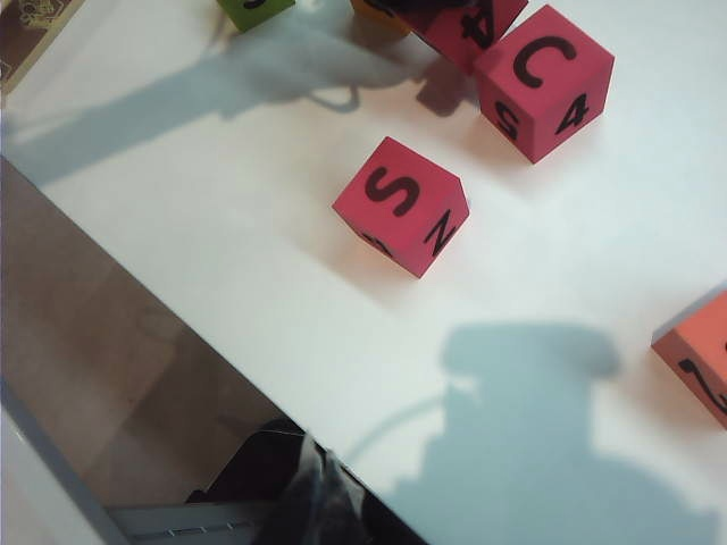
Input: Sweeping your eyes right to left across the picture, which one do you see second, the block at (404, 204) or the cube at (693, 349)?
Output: The block.
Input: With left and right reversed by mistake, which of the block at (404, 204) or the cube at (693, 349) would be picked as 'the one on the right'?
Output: The block.
